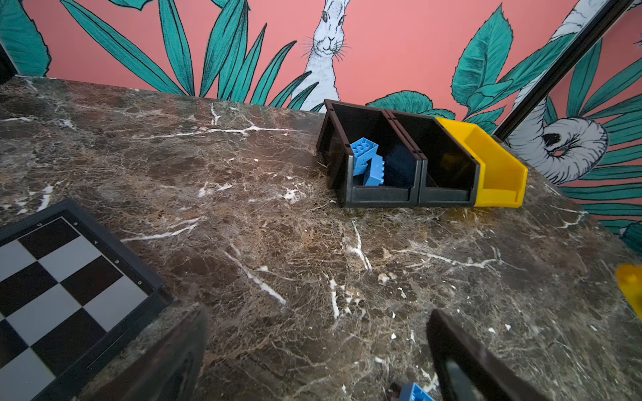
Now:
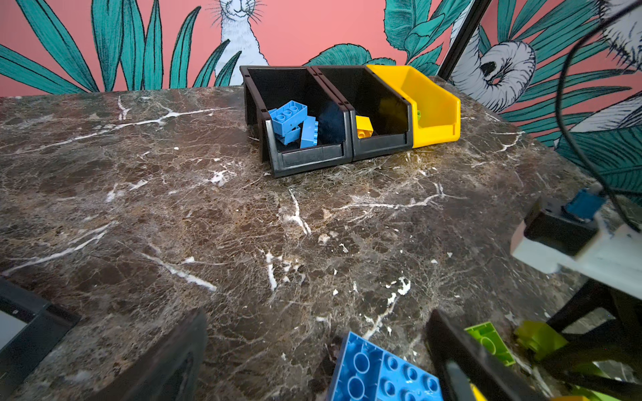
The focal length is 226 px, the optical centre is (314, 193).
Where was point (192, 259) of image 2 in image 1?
[265, 268]
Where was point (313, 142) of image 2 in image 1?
[380, 181]
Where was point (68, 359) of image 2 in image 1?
[162, 335]
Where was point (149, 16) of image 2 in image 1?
[253, 43]
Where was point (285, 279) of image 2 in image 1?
[347, 310]
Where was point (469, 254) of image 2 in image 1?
[529, 332]
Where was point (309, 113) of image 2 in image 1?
[378, 152]
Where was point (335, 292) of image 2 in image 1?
[393, 336]
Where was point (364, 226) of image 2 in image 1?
[422, 275]
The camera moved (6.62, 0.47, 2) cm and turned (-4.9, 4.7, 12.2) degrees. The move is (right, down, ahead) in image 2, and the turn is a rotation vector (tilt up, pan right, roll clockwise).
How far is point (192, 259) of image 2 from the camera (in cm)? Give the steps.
Same point in image 1: (265, 268)
Lens distortion: small
Without the rotation = (265, 268) rotated by (4.9, -4.7, -12.2) degrees = (262, 259)
Disparity in x = 262 - 192 = 70 px
Pixels from centre = 262 - 314 = -52 px
Depth = (focal length * move right - pixels from centre * move ahead) / disparity = (226 * 6.62 - (-52) * 2) / 70 = (1496.12 - (-104)) / 70 = 1600.12 / 70 = 22.9 cm
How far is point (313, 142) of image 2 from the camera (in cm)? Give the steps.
Same point in image 1: (380, 181)
Lens distortion: small
Without the rotation = (380, 181) rotated by (4.9, -4.7, -12.2) degrees = (355, 150)
Disparity in x = 355 - 313 = 42 px
Pixels from centre = 355 - 314 = 41 px
Depth = (focal length * move right - pixels from centre * move ahead) / disparity = (226 * 6.62 - 41 * 2) / 42 = (1496.12 - 82) / 42 = 1414.12 / 42 = 33.7 cm
